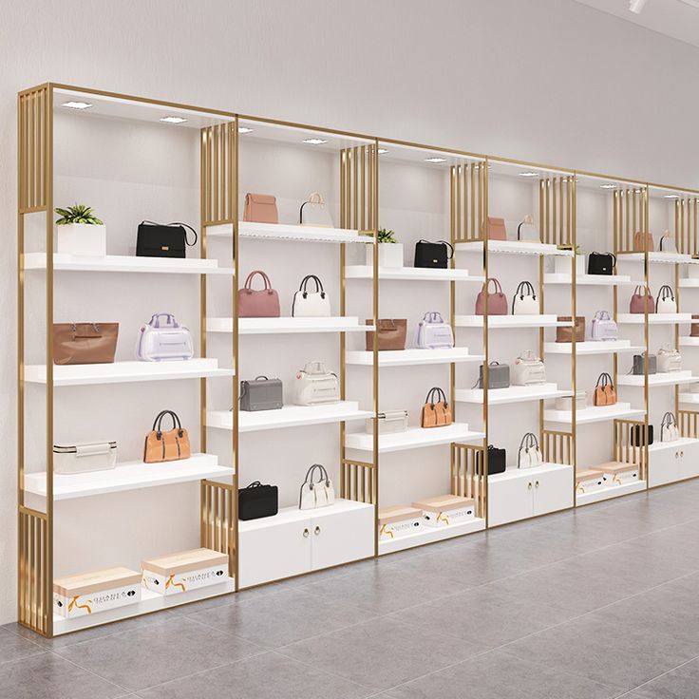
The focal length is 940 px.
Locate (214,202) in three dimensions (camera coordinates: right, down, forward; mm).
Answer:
(-783, -849, 5465)

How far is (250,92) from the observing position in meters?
5.75

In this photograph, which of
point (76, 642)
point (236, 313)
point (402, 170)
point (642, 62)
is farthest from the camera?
point (642, 62)

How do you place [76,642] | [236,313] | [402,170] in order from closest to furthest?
[76,642], [236,313], [402,170]

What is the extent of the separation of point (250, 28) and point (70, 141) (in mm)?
1407

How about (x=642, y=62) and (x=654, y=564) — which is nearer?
(x=654, y=564)

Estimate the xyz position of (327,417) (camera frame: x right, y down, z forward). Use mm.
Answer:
(-137, 416, 5789)

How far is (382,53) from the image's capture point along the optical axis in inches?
256

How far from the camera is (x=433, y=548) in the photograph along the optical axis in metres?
6.29

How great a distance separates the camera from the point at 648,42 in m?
8.69

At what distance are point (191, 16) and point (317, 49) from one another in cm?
96

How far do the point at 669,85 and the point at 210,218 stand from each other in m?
5.49

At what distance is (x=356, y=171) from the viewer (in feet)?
20.3

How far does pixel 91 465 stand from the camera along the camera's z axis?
481cm

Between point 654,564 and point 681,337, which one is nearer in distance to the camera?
point 654,564

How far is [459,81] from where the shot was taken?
702 cm

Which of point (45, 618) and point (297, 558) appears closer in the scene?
point (45, 618)

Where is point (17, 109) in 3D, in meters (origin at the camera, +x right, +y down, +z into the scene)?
(-1.66, -1.20, 4.73)

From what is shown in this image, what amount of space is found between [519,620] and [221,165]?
2.95 meters

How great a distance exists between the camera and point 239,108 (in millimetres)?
5691

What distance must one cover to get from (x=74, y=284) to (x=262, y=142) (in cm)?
158

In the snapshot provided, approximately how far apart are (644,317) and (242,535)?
4666 millimetres

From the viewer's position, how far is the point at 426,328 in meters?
6.57
